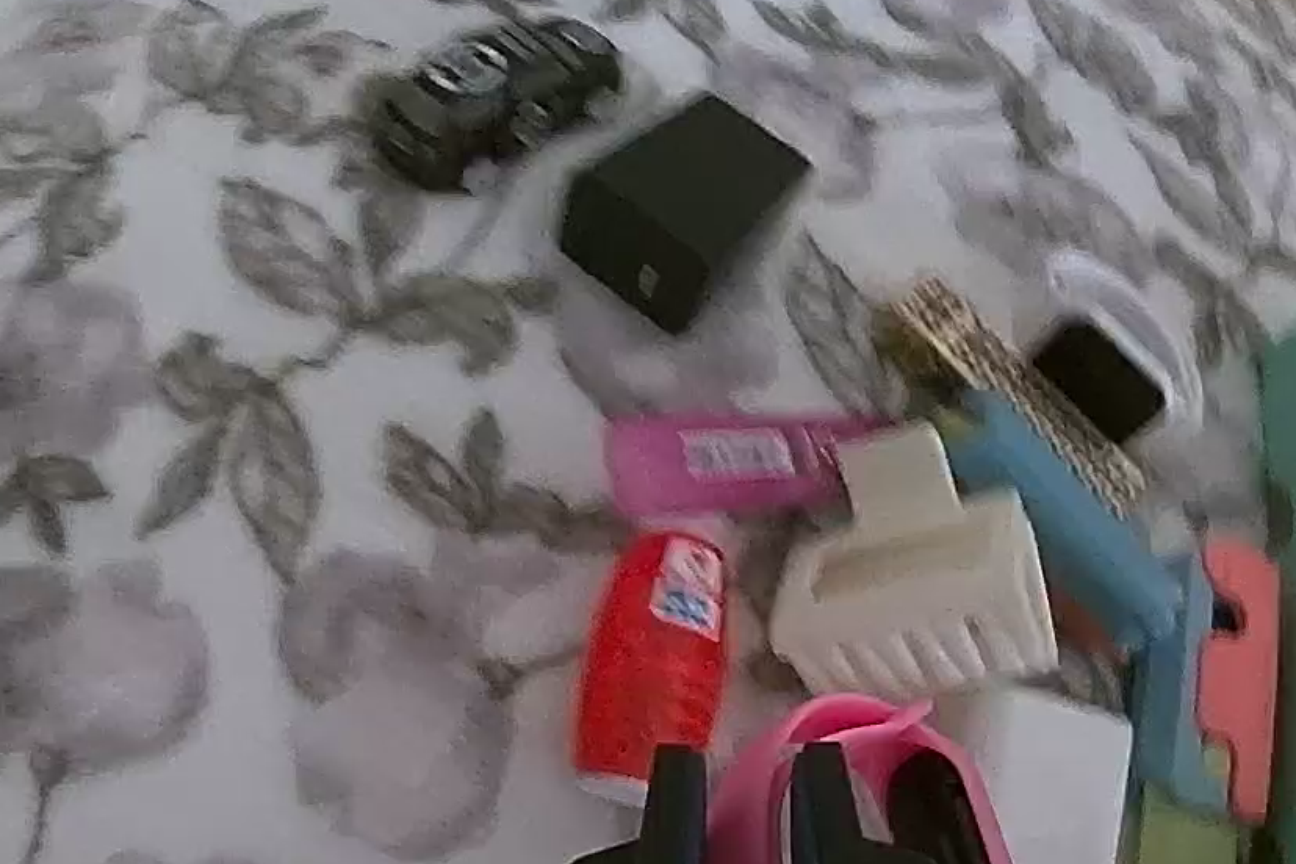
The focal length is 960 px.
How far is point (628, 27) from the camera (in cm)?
26.7
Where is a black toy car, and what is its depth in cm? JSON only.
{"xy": [490, 97], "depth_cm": 21.5}
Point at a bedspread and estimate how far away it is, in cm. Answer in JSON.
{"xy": [55, 534], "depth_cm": 17.3}
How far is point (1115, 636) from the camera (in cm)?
19.9
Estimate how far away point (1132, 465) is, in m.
0.251
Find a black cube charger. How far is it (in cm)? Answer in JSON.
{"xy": [673, 202], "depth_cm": 20.9}
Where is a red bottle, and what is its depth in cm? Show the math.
Location: (656, 655)
Edge pixels: (635, 799), (673, 531)
Apparent size = √((673 − 635)² + (799 − 531)²) = 271 px
Real size ≈ 5.2 cm
Distance = focal length × real size / apparent size = 960 × 5.2 / 271 = 18.4 cm
